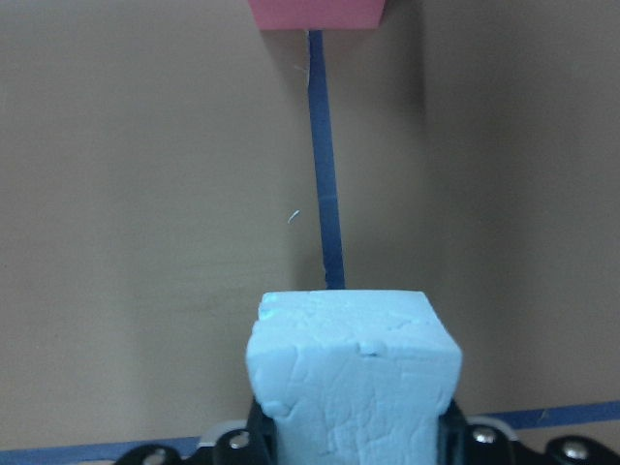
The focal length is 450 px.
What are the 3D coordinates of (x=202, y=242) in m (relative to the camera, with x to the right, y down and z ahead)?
(-0.055, 0.004, 0.226)

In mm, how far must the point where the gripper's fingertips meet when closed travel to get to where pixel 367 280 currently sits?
76

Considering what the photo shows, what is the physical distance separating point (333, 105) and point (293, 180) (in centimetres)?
4.2

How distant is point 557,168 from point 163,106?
197mm

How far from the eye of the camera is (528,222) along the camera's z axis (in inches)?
8.77

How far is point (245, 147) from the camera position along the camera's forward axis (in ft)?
0.731

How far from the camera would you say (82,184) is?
22.5 cm

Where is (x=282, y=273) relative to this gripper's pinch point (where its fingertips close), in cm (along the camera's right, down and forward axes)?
(-2.8, -3.8, 6.6)

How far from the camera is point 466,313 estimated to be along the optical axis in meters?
0.226

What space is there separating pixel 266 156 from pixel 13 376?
0.174 m

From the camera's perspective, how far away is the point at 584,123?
219 mm

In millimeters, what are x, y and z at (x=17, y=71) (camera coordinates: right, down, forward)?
(-146, -81, 222)

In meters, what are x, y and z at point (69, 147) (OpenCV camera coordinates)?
(-0.121, -0.043, 0.224)

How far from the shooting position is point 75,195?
0.226m

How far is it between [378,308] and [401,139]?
106mm

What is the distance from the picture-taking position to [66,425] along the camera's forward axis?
23.3 centimetres

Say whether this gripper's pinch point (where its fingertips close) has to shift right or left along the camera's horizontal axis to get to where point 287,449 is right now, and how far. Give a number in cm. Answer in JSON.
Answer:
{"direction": "left", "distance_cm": 1.9}

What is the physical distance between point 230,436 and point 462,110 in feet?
0.593

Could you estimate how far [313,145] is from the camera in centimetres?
22.2

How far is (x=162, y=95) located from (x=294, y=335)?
0.151 metres

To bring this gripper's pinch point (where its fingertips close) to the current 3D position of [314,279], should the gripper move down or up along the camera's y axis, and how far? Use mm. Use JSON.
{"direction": "up", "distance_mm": 35}

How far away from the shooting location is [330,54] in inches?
8.62
